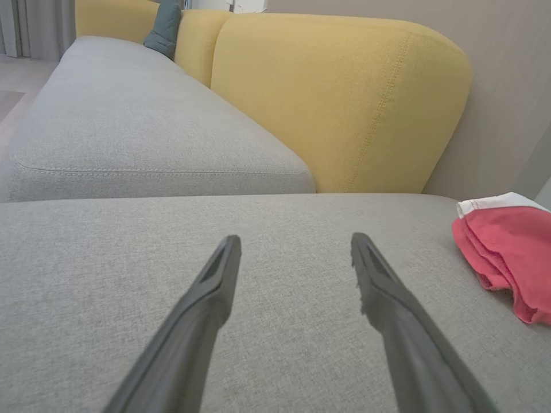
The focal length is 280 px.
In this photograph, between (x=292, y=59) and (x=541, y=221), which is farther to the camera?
(x=292, y=59)

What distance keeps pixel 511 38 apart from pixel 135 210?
842 millimetres

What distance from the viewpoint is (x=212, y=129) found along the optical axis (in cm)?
61.4

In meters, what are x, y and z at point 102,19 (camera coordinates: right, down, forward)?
(-1.262, -1.370, 2.113)

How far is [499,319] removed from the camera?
0.780ft

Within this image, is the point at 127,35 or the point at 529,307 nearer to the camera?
the point at 529,307

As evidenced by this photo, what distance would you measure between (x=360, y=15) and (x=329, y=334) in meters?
1.156

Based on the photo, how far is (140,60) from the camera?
1.338 m

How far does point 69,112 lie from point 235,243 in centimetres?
59.9

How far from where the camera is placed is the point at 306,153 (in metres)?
0.734

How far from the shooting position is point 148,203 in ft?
1.026

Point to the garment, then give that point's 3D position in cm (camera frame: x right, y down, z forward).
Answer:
(534, 264), at (27.2, 6.1, 26.7)

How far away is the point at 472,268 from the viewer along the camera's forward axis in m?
0.309

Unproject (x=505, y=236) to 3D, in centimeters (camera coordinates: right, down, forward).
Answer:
(26.1, 3.3, 29.5)

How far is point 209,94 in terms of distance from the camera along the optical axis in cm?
106.1

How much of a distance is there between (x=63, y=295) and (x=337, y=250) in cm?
22.0

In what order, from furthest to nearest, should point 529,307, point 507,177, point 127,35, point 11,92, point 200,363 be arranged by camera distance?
point 127,35
point 11,92
point 507,177
point 529,307
point 200,363

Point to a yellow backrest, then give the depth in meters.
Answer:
(340, 97), 0.627 meters

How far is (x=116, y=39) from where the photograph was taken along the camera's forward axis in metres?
2.182
